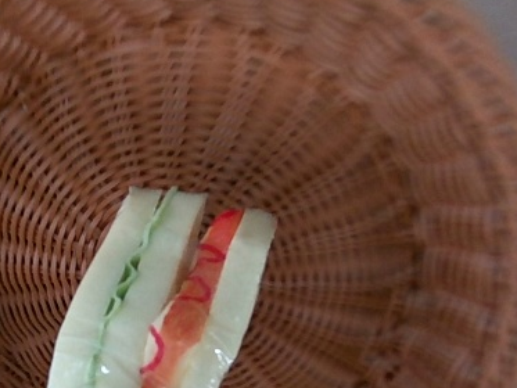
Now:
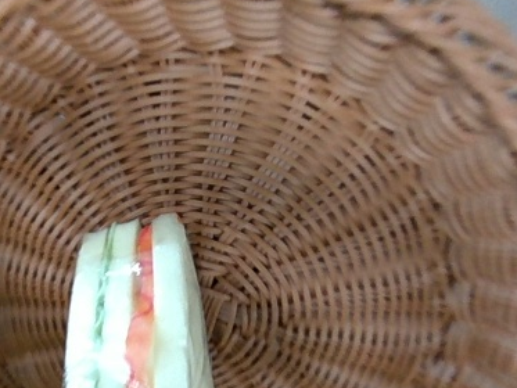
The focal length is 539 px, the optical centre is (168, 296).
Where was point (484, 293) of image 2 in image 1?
[445, 216]
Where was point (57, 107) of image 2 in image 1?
[19, 99]
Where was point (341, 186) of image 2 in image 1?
[293, 133]
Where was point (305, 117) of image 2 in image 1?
[251, 73]
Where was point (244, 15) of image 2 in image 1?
out of view
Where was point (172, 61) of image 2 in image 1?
[118, 39]
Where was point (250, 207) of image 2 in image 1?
[213, 167]
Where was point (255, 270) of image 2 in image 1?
hidden
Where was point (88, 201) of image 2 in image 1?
[60, 184]
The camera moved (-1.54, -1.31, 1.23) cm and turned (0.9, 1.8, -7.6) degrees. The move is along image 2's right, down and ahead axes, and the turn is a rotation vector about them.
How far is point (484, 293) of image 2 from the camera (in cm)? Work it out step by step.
Same point in image 1: (445, 216)
Lens distortion: small
Corrected for the turn = (445, 216) rotated by (-0.9, -1.8, 7.6) degrees = (431, 261)
Parallax in x = 431 - 484 = -53 px
Pixels from centre = 431 - 168 = 263 px
Depth = (focal length * move right - pixels from centre * move ahead) / parallax = (539 * (-1.54) - 263 * 1.23) / (-53) = (-830.06 - 323.49) / (-53) = -1153.55 / (-53) = 21.8 cm
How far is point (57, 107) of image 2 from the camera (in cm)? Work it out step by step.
Same point in image 1: (19, 99)
Lens distortion: small
Corrected for the turn = (19, 99) rotated by (-0.9, -1.8, 7.6) degrees = (29, 88)
Parallax in x = 29 - 57 = -28 px
Pixels from centre = 29 - 168 = -139 px
Depth = (focal length * move right - pixels from centre * move ahead) / parallax = (539 * (-1.54) - (-139) * 1.23) / (-28) = (-830.06 - (-170.97)) / (-28) = -659.09 / (-28) = 23.5 cm
